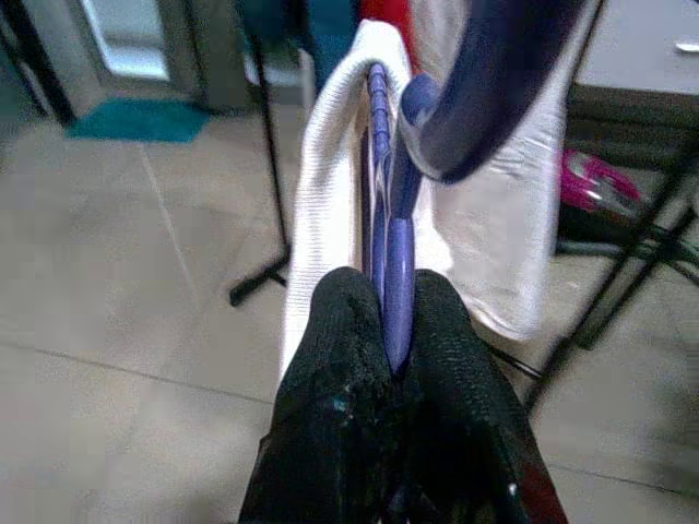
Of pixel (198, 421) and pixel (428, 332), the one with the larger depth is pixel (198, 421).
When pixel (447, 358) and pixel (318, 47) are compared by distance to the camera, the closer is pixel (447, 358).
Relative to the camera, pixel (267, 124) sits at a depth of 0.885 meters.
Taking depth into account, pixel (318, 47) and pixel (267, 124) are 0.386 meters apart.
